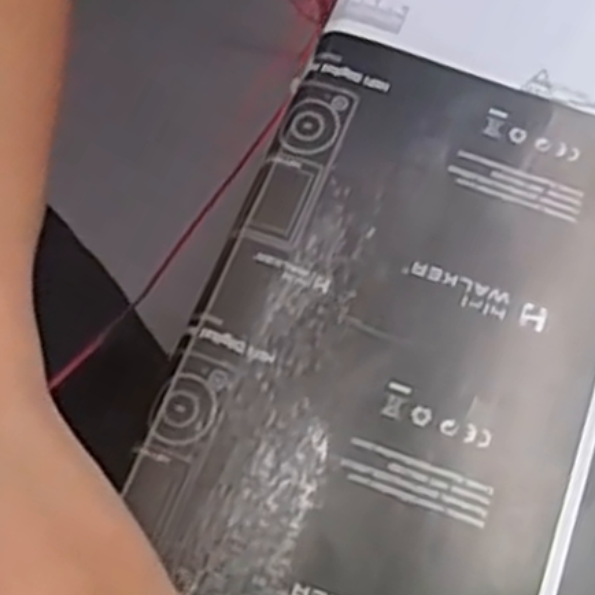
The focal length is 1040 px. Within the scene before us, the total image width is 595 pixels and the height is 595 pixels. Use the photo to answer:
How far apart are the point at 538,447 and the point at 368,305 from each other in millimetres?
60

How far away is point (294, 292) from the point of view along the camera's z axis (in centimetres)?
29.4

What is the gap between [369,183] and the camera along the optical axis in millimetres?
303

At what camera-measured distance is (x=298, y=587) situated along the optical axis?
0.879 feet

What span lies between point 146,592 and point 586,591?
0.113 m

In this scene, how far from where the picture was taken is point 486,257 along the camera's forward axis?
29.4cm

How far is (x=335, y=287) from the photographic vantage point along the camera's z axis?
0.294 metres

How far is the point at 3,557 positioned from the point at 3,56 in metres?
0.137

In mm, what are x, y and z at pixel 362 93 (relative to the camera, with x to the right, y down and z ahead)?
(20, -62, 314)

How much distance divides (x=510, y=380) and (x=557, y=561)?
0.048 m

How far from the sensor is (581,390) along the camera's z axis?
28.1 cm

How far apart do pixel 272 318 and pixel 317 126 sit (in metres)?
0.061

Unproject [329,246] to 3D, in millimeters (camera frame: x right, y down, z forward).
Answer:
(9, -15, 297)

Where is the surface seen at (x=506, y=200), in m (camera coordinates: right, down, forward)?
(0.062, -0.028, 0.302)

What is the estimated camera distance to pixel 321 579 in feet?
0.880

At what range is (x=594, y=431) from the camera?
27.6 centimetres

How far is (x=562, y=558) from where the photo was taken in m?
0.268

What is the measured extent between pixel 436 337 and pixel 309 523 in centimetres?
5.9
